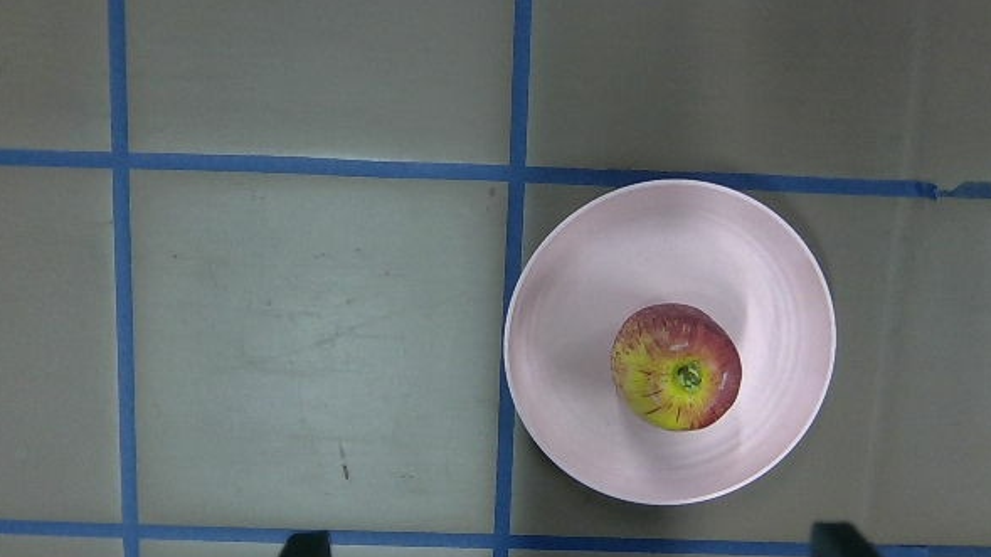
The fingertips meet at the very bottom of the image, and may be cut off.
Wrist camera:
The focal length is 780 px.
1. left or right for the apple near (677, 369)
right
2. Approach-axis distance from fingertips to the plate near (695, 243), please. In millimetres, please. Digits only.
326
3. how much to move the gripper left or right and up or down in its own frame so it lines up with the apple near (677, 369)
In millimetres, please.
right: 81; down: 25
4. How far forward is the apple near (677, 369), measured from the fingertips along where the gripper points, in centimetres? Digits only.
25.8
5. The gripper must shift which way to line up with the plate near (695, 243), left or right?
right
